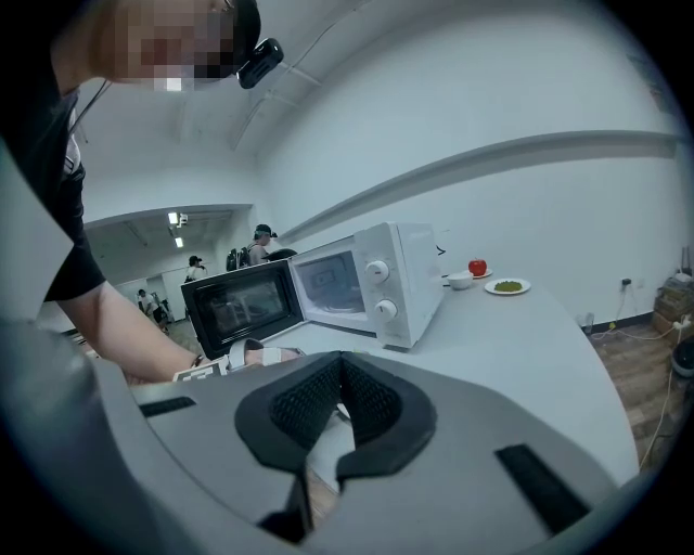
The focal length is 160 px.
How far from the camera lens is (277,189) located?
7.164 feet

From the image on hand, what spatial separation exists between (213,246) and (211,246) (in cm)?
3.6

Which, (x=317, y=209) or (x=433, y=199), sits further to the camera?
(x=317, y=209)

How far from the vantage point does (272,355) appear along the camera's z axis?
180 mm

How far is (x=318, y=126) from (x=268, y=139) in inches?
48.31

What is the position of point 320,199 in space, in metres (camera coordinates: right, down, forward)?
(-0.266, -0.806, 1.717)

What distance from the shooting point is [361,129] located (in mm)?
1182

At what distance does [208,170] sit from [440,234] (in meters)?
3.142

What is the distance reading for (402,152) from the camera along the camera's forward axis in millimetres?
1052

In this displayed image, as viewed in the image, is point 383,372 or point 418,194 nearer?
point 383,372

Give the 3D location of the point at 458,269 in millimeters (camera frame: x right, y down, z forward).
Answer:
(892, -27, 1139)

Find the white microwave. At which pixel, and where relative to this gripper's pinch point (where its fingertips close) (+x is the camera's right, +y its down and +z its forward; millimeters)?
(382,283), offset (77, -33, 191)

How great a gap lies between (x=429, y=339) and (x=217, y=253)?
242.70 inches

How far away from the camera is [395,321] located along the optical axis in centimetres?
29.8

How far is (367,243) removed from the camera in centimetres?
29.8

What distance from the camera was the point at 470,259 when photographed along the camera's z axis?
3.485ft

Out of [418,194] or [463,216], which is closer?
[463,216]

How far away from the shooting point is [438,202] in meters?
1.114
